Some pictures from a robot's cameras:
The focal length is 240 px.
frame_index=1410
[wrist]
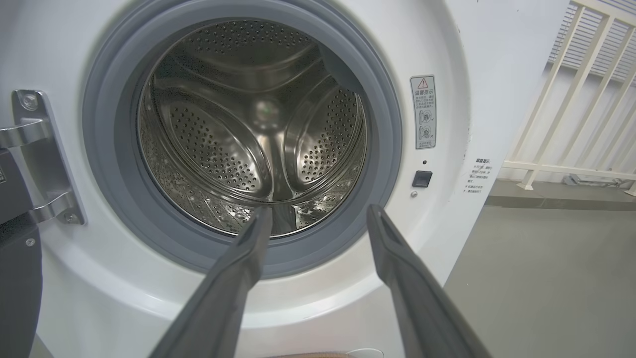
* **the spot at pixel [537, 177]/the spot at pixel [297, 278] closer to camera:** the spot at pixel [297, 278]
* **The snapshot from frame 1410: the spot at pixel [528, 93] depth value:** 23 centimetres
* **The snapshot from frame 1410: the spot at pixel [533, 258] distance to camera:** 104 centimetres
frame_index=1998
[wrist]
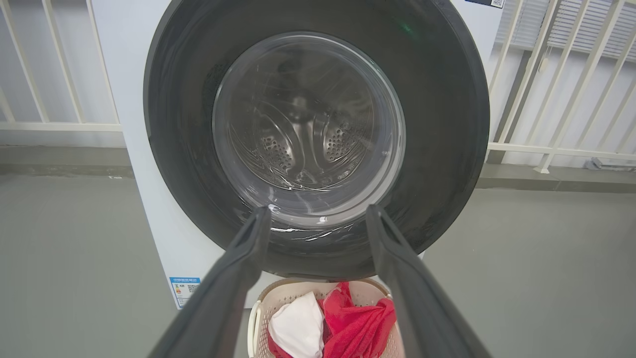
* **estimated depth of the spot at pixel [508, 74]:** 122 centimetres
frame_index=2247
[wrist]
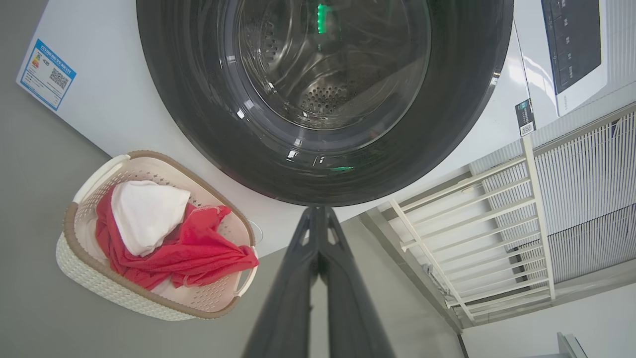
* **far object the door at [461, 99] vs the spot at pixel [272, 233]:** the spot at pixel [272, 233]
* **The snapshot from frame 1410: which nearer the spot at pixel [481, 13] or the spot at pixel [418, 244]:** the spot at pixel [481, 13]
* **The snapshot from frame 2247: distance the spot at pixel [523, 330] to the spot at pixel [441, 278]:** 78 centimetres
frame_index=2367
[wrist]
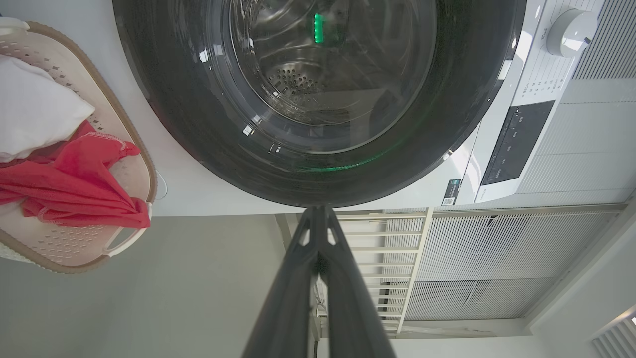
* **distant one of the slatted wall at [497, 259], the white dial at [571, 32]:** the slatted wall
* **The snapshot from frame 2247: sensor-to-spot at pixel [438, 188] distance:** 153 centimetres
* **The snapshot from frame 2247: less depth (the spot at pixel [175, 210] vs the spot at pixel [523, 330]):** the spot at pixel [175, 210]
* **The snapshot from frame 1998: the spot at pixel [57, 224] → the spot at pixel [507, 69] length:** 200 centimetres
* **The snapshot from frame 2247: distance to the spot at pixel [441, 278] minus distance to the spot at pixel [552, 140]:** 57 centimetres
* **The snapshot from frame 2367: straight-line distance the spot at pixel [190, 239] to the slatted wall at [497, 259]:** 220 centimetres
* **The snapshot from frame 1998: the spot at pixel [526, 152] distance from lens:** 137 centimetres
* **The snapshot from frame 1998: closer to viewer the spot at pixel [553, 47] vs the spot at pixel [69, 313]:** the spot at pixel [69, 313]
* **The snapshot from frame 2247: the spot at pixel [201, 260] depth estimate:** 43 centimetres
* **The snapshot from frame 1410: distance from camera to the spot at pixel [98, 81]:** 20 centimetres
